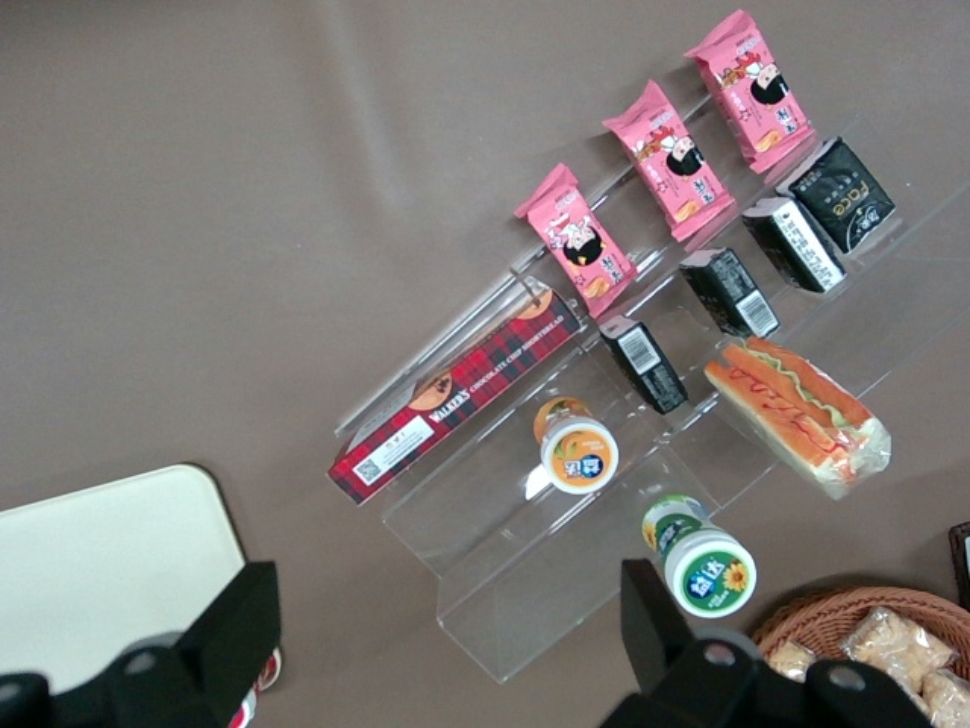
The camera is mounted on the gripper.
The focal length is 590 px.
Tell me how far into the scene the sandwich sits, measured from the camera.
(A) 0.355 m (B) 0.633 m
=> A
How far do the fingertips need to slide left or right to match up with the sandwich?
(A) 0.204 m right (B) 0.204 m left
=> A
